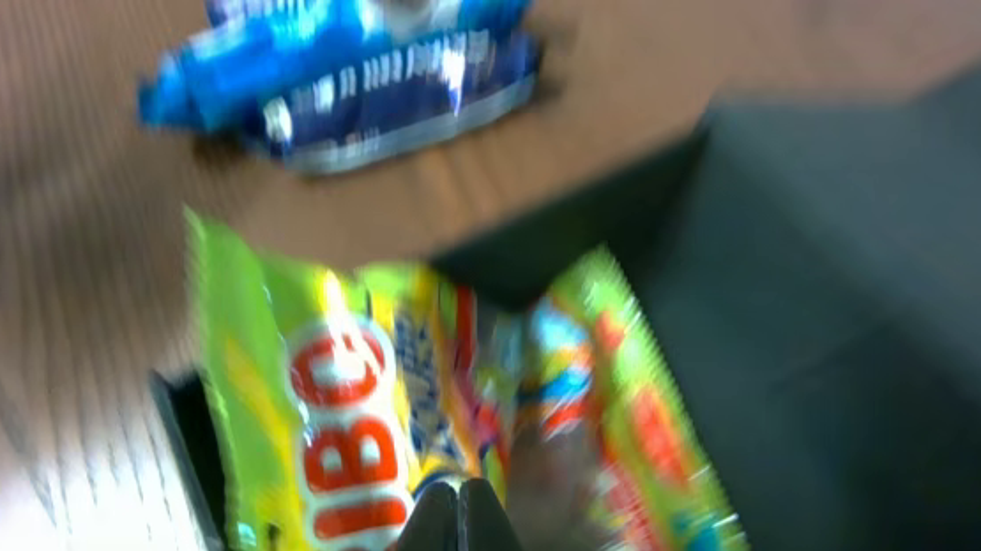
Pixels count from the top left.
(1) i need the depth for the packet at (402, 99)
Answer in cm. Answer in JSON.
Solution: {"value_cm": 25.6}
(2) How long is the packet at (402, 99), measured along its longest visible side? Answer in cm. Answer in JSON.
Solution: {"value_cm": 13.4}
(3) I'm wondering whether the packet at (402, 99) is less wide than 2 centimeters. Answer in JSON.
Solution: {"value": false}
